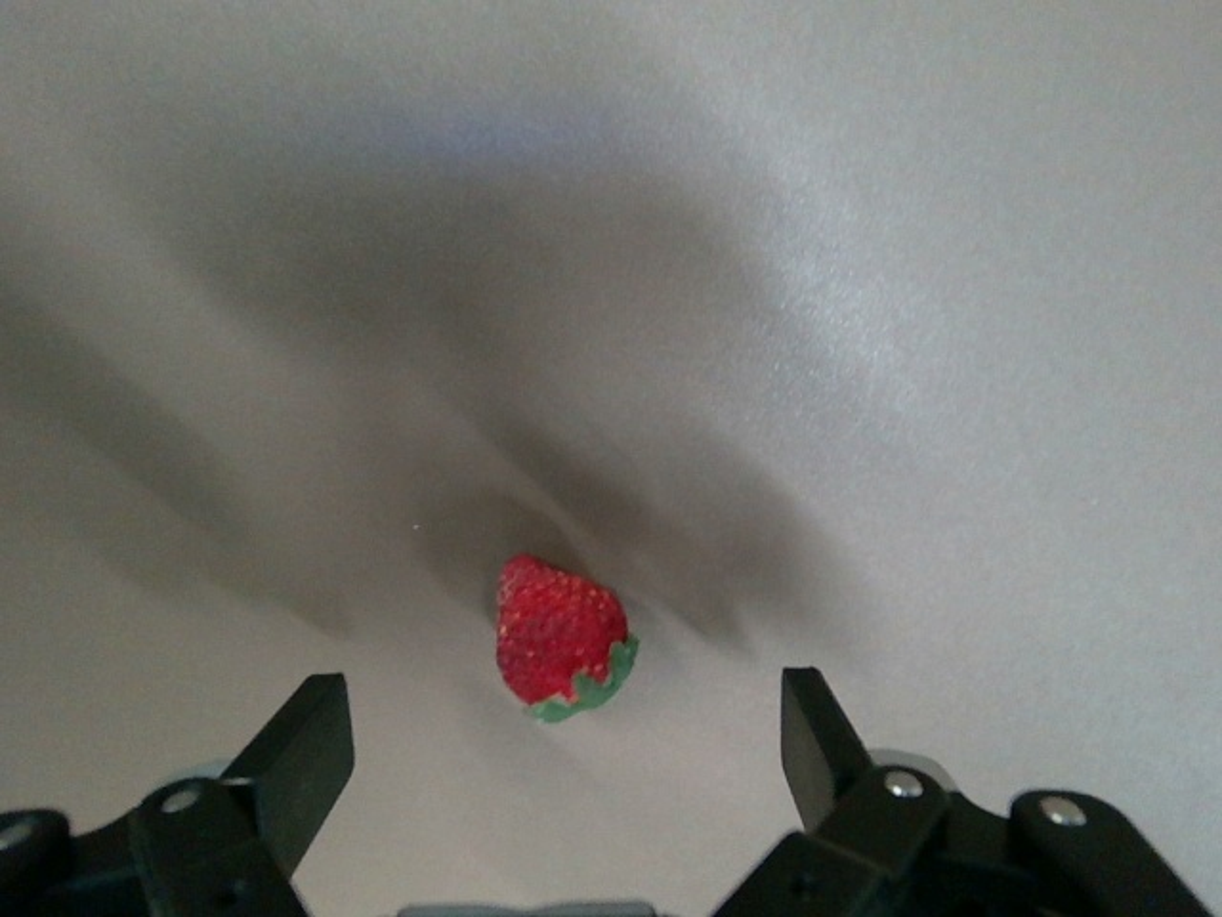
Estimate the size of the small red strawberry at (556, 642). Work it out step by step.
Physical span ~ 2.7 cm
Edges: (529, 706), (584, 579)
Span in the image = sqrt((584 - 529)**2 + (706 - 579)**2) = 138 px
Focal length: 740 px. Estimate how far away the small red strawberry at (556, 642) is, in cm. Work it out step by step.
Depth = focal length * physical span / span in the image = 740 * 2.7 / 138 = 14.5 cm
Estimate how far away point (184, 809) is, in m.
0.100
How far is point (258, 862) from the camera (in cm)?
9.0
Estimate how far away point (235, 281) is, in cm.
15.7
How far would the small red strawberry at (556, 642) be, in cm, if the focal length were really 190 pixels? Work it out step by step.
Depth = focal length * physical span / span in the image = 190 * 2.7 / 138 = 3.7 cm
